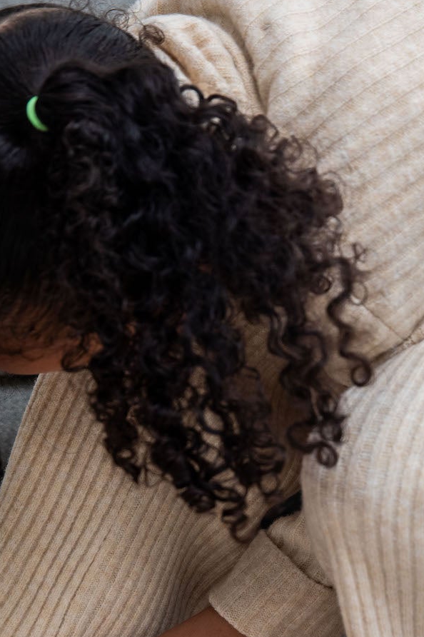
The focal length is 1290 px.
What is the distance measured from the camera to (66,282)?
650mm

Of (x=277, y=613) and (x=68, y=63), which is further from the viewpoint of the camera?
(x=277, y=613)

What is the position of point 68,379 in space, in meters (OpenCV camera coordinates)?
(-0.09, 0.04, 0.84)

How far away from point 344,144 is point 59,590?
335 millimetres

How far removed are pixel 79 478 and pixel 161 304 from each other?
0.71ft

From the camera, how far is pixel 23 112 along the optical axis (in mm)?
662

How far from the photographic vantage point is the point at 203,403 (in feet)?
2.24

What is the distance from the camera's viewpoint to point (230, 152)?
68 centimetres

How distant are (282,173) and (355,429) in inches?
6.1

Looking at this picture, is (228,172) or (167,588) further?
(167,588)

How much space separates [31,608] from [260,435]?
0.74ft

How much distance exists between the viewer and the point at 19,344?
2.32 ft

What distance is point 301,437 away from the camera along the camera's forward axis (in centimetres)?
71

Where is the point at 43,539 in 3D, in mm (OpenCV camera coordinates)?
(-109, 143, 834)

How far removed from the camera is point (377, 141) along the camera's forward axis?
734 millimetres

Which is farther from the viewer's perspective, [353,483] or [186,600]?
[186,600]

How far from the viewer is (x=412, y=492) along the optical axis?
713 mm

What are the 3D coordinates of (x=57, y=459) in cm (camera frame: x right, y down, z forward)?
(-10, 9, 84)

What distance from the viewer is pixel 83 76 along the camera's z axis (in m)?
0.65

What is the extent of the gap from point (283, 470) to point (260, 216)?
22cm

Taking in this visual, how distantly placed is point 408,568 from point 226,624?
0.15 meters
